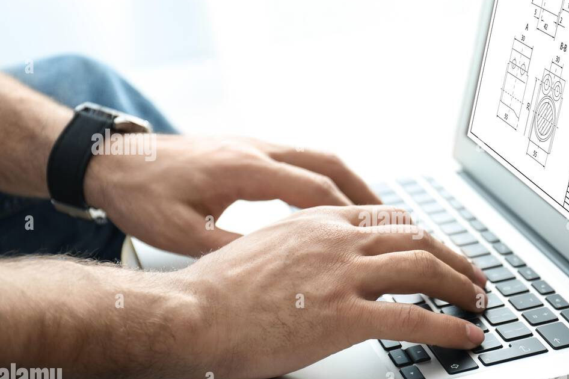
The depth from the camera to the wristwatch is 61 cm.
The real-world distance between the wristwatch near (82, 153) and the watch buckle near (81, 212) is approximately 3 cm.
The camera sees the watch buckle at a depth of 62 cm.
